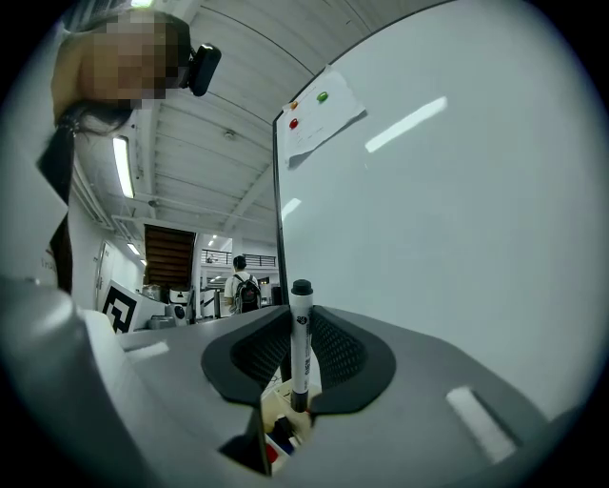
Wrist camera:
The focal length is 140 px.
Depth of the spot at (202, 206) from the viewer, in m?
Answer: It's 2.389 meters away.
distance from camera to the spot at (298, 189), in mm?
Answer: Close to 259 millimeters.
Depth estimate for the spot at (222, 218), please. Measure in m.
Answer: 2.948 meters from the camera.
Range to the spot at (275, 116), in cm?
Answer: 124.3 centimeters from the camera.
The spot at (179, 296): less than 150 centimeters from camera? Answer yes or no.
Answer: no
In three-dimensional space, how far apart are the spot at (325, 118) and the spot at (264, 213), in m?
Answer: Just about 2.974 meters.
